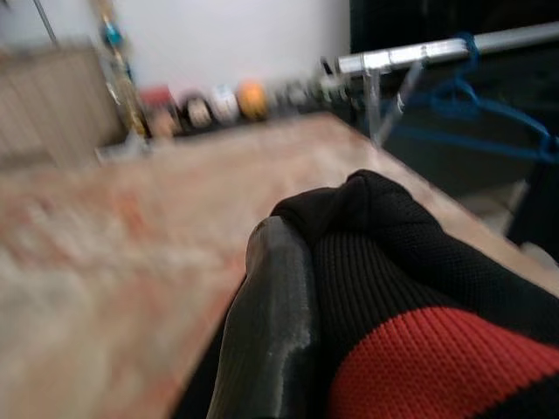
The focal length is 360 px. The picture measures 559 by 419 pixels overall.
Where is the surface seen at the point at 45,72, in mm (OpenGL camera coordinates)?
(-528, 309, -781)

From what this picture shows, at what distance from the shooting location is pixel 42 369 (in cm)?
26.3

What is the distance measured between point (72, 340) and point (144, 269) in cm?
8.8

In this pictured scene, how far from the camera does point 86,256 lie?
38.6cm

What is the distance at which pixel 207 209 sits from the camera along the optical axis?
0.44m

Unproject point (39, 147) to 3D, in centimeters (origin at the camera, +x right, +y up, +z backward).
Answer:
(-50.4, 13.0, -72.7)

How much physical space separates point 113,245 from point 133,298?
10.4 cm

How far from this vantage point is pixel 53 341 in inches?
11.22

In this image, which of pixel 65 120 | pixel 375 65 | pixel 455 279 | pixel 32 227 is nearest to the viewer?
pixel 455 279

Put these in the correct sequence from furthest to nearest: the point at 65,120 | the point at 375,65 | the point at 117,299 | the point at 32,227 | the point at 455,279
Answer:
the point at 65,120
the point at 375,65
the point at 32,227
the point at 117,299
the point at 455,279

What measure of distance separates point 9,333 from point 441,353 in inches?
14.32

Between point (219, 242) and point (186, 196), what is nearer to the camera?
point (219, 242)

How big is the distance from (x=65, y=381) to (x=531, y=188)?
3.605ft

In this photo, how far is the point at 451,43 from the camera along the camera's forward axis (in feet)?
2.06

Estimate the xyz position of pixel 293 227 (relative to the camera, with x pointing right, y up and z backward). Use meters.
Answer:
(0.003, -0.004, -0.086)

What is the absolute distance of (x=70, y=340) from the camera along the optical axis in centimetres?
28.3

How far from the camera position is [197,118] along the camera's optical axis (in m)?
1.22

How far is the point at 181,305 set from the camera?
302 mm

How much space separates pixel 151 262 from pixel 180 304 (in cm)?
7.8

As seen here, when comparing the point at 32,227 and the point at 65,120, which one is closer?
the point at 32,227

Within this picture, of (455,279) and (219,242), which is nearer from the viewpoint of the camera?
(455,279)

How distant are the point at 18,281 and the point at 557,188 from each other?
1129 millimetres

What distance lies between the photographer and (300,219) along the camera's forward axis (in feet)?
0.28
